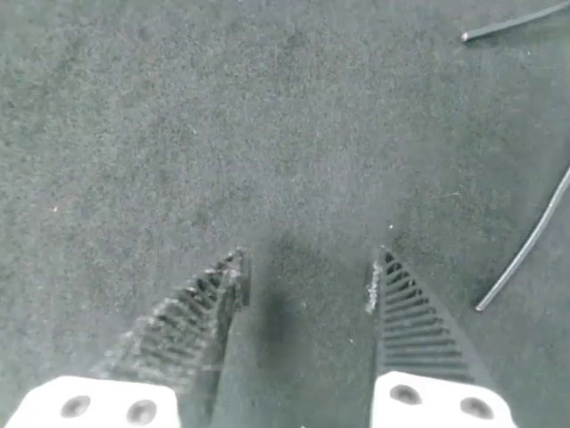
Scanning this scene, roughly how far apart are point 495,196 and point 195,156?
112mm

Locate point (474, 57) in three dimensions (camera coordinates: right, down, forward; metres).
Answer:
(0.075, -0.058, 0.156)

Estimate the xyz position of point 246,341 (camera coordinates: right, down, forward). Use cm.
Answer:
(-1.1, 4.5, 13.7)

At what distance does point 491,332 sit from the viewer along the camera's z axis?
149 mm

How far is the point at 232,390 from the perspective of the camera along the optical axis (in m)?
0.135

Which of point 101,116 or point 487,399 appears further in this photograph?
point 101,116

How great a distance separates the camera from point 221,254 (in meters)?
0.138

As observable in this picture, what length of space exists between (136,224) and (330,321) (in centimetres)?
7.4

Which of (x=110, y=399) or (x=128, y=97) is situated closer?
(x=110, y=399)

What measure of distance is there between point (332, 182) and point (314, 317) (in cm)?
4.8

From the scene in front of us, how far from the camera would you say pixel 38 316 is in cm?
12.8

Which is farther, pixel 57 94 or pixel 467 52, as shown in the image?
pixel 467 52

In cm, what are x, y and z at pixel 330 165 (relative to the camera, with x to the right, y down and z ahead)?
(1.8, -1.5, 14.5)

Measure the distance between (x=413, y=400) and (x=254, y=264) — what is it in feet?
0.244

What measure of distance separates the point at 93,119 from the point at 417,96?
4.53 inches

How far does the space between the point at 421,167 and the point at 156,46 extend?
0.341ft

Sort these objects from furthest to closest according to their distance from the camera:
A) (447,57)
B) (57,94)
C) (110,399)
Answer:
(447,57) > (57,94) > (110,399)

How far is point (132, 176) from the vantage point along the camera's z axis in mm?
136

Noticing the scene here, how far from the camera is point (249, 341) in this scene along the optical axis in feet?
0.450

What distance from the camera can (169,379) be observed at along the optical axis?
81 millimetres

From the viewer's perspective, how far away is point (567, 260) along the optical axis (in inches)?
6.13

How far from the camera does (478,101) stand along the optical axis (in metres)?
0.155

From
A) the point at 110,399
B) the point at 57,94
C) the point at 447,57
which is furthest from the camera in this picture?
the point at 447,57
